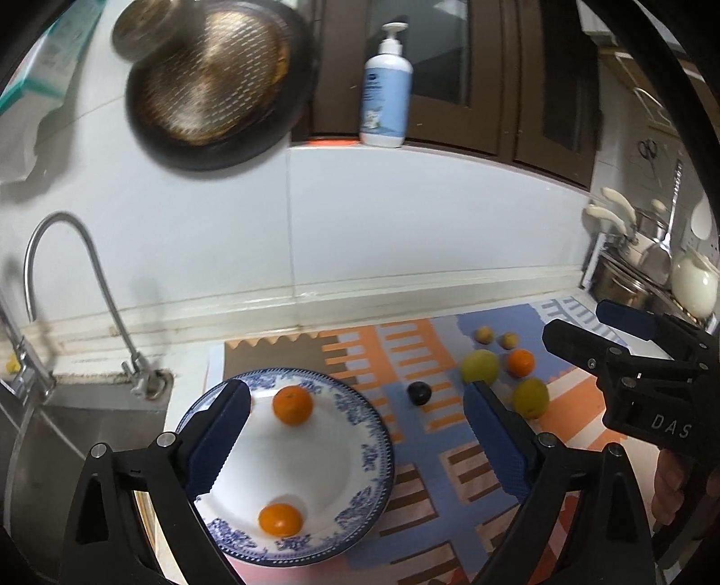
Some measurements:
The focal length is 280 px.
[INFO] distance camera to point column 458, row 370: 33.0cm
[INFO] point column 332, row 241 camera depth: 35.1cm
[INFO] larger camera distance point column 469, row 226 or point column 379, row 368: point column 469, row 226
[INFO] which farther point column 232, row 370 vs point column 443, row 433: point column 232, row 370
